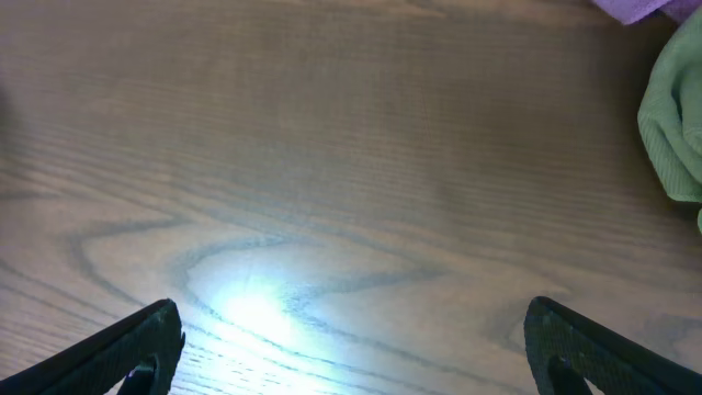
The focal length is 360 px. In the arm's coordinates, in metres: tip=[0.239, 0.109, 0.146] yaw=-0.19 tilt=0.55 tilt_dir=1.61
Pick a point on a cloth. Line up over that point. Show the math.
Cloth: at (671, 103)
Spot straight below the gripper: (379, 269)
Gap right in the picture ≈ 0.176 m
Gap up in the picture ≈ 0.103 m
Picture right, in the arm's axes = (cos(yaw), sin(yaw)) = (cos(-0.19), sin(-0.19)) = (0.982, -0.189)
Picture up, in the arm's axes = (-sin(yaw), cos(yaw)) = (0.189, 0.982)
Move = gap right × picture right + gap up × picture up = 0.176 × (0.982, -0.189) + 0.103 × (0.189, 0.982) = (0.192, 0.068) m
Goal = tip + move = (0.239, 0.109) + (0.192, 0.068) = (0.431, 0.177) m
Distance to move = √(0.192² + 0.068²) = 0.204 m
Lined up before moving (within 0.02 m)? 0.204 ≥ 0.02, so no
